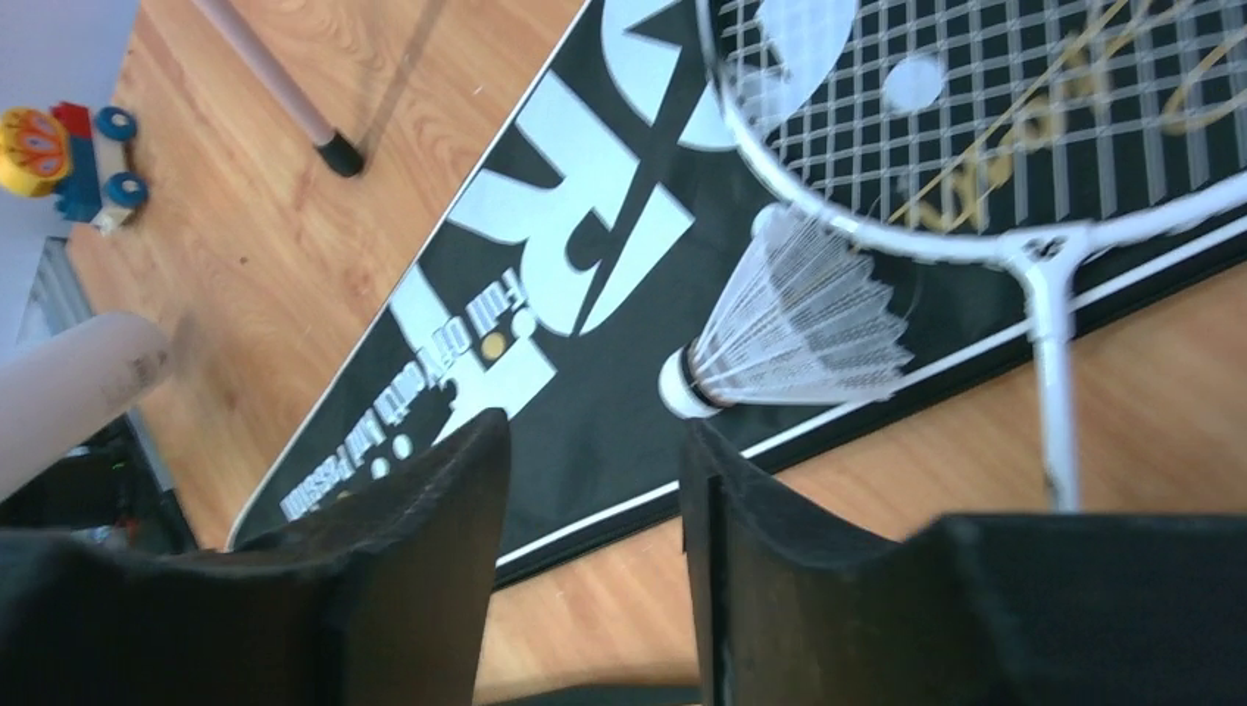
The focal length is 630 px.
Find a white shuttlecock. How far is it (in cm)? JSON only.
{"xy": [794, 346], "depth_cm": 18.1}
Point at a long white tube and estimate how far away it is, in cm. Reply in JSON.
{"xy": [80, 375], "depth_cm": 40.5}
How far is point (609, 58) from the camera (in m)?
0.263
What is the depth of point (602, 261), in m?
0.267
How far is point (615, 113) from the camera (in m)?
0.263
